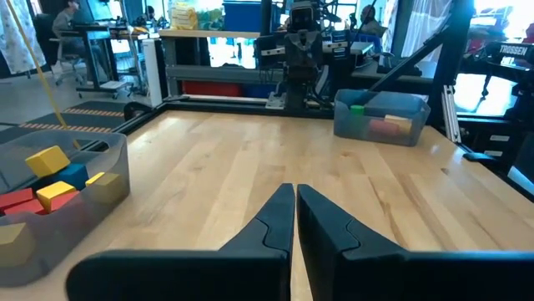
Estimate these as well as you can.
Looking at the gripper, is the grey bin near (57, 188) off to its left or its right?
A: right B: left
B: left
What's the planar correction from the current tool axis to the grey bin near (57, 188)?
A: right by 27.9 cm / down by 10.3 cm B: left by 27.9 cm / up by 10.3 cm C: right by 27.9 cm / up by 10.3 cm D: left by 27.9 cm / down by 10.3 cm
D: left by 27.9 cm / down by 10.3 cm
